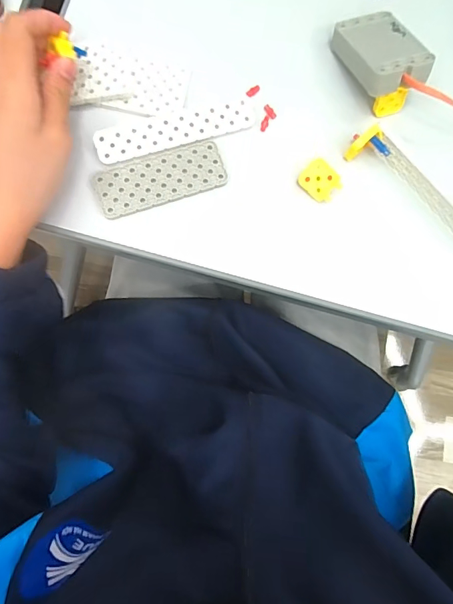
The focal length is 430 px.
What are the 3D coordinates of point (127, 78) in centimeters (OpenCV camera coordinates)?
(-7.7, -17.4, 33.3)

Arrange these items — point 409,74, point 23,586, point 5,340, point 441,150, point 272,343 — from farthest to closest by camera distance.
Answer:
point 272,343 > point 441,150 > point 409,74 > point 5,340 > point 23,586

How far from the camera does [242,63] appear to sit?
1.154 feet

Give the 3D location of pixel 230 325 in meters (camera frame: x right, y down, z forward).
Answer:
(0.004, 0.023, 0.420)

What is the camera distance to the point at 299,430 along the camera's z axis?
0.329m

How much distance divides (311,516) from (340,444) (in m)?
0.072

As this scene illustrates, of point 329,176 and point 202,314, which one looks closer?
point 329,176

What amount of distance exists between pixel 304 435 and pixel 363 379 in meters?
0.155

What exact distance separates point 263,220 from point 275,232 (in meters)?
0.014

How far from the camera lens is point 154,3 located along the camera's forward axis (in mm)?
354

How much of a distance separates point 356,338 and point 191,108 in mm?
290

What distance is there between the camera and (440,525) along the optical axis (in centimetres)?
38.3

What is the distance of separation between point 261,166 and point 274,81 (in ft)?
0.240

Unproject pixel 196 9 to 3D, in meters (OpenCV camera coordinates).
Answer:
(-0.026, -0.247, 0.360)

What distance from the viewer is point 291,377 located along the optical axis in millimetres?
435

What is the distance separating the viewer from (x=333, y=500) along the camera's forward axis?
0.281 meters

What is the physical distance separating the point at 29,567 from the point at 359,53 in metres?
0.411

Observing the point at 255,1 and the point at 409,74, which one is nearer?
the point at 409,74

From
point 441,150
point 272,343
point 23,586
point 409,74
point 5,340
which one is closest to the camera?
point 23,586

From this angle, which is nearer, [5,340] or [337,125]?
[5,340]

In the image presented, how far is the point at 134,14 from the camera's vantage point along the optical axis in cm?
34.8

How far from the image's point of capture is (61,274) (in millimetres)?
802

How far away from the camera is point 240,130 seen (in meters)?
0.341
